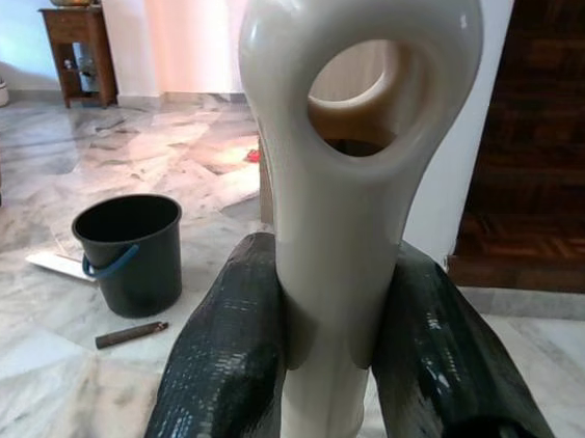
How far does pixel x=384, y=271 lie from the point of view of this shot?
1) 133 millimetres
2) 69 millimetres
2) 69 millimetres

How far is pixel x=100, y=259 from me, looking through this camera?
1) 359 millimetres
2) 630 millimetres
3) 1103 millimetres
3) 1103 millimetres

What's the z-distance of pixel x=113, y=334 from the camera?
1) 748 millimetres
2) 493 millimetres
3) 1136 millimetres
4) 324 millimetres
3) 1136 millimetres

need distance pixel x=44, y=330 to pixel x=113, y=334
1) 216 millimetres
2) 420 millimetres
1) 216 millimetres

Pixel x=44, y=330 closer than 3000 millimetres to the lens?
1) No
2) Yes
2) Yes

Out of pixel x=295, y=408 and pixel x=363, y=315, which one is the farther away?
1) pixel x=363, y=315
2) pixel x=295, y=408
2) pixel x=295, y=408

